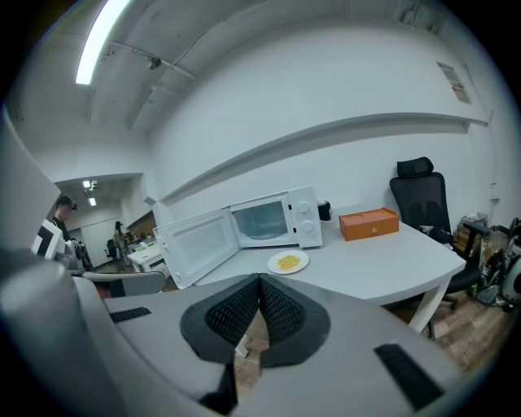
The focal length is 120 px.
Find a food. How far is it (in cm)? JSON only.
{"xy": [288, 262], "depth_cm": 43.1}
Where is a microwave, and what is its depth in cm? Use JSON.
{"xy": [194, 245], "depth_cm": 45.8}
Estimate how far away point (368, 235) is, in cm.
41.0
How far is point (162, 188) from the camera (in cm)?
193.5
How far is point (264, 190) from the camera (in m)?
1.317
